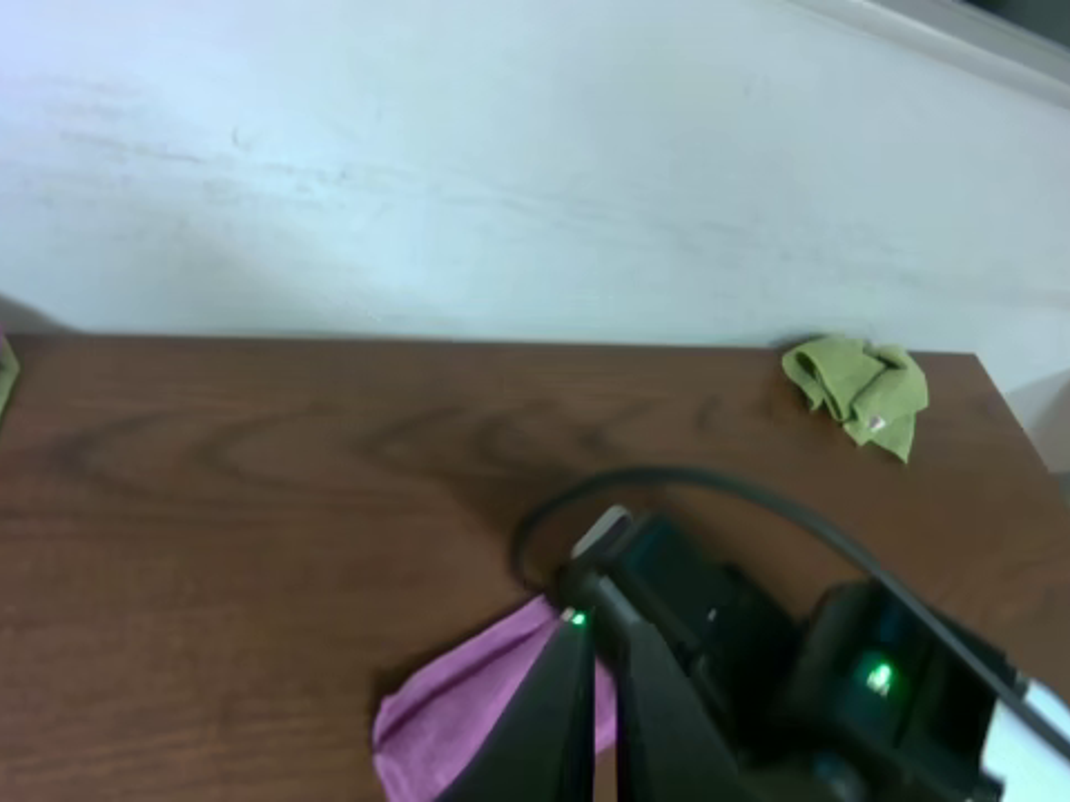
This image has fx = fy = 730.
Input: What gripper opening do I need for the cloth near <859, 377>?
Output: 4.0 inches
